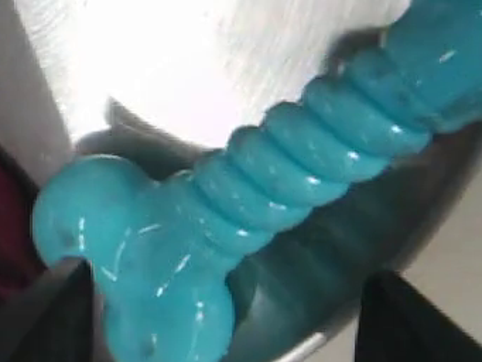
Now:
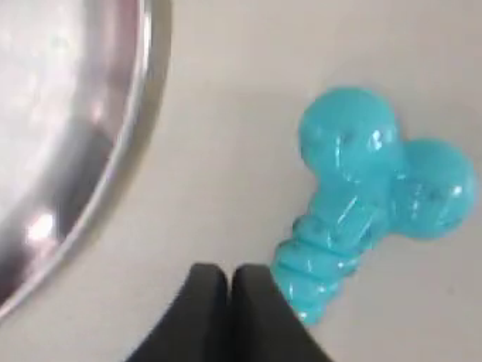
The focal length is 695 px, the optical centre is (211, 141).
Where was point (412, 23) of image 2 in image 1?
out of view
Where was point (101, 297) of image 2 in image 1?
out of view
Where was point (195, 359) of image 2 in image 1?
on the gripper
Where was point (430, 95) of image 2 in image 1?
out of view
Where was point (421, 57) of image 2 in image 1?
out of view
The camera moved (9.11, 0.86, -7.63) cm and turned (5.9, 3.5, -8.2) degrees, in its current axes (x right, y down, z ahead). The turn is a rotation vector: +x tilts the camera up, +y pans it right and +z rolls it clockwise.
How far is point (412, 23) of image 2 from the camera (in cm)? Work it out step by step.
Match in image 1: out of view, so can't triangulate
Estimated depth ~ 23.1 cm
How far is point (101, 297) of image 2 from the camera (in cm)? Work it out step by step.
Match in image 1: out of view, so can't triangulate
Estimated depth ~ 25.0 cm
